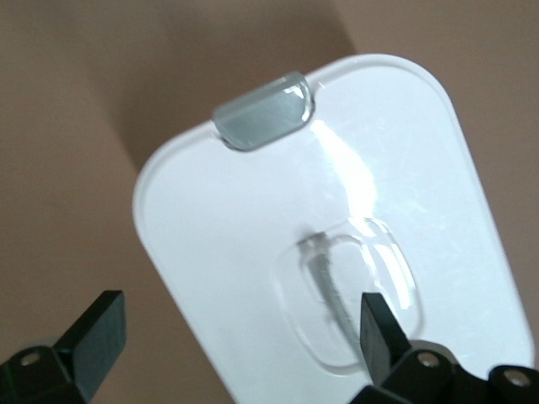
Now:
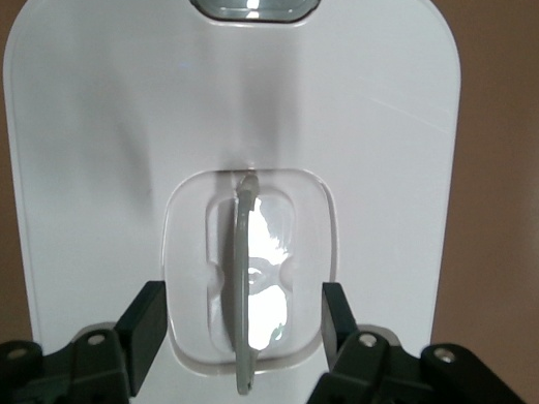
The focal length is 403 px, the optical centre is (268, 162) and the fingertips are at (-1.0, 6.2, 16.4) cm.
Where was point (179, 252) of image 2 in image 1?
[296, 302]
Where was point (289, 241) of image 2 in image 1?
[367, 266]
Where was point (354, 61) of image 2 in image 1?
[358, 130]
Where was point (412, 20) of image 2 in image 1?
[389, 82]
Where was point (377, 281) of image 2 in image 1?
[448, 269]
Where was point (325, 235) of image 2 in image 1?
[392, 252]
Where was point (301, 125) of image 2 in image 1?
[341, 189]
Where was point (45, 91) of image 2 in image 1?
[170, 243]
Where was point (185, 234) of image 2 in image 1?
[294, 289]
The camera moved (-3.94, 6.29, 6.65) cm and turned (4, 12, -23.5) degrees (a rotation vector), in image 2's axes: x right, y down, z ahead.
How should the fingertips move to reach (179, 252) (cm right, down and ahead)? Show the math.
Same point in image 1: (296, 302)
Lens distortion: small
Corrected for the turn = (296, 302) rotated by (-4, -12, 23.5) degrees = (146, 319)
Parallax in y = 319 − 252 = 67 px
Pixels from centre = 319 − 162 = 157 px
Depth = (focal length × move down − pixels from centre × move ahead) / parallax = (403 × 6.29 − 157 × 6.65) / 67 = (2534.87 − 1044.05) / 67 = 1490.82 / 67 = 22.3 cm
Right of the camera = (x − centre x) × depth / focal length = (179 − 268) × 22.3 / 403 = -4.9 cm
Down from the camera = (y − centre y) × depth / focal length = (252 − 162) × 22.3 / 403 = 5.0 cm
Offset = (right, down, depth) − fingertips = (-4.9, 5.0, 22.3) − (-1.0, 6.2, 16.4) = (-3.9, -1.2, 5.9) cm
Between the fingers? no
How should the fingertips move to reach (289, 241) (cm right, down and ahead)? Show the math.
Same point in image 1: (367, 266)
Lens distortion: small
Corrected for the turn = (367, 266) rotated by (-4, -12, 23.5) degrees = (229, 308)
Parallax in y = 308 − 241 = 67 px
Pixels from centre = 308 − 162 = 146 px
Depth = (focal length × move down − pixels from centre × move ahead) / parallax = (403 × 6.29 − 146 × 6.65) / 67 = (2534.87 − 970.9) / 67 = 1563.97 / 67 = 23.3 cm
Right of the camera = (x − centre x) × depth / focal length = (289 − 268) × 23.3 / 403 = 1.2 cm
Down from the camera = (y − centre y) × depth / focal length = (241 − 162) × 23.3 / 403 = 4.6 cm
Offset = (right, down, depth) − fingertips = (1.2, 4.6, 23.3) − (-1.0, 6.2, 16.4) = (2.2, -1.6, 6.9) cm
Between the fingers? no
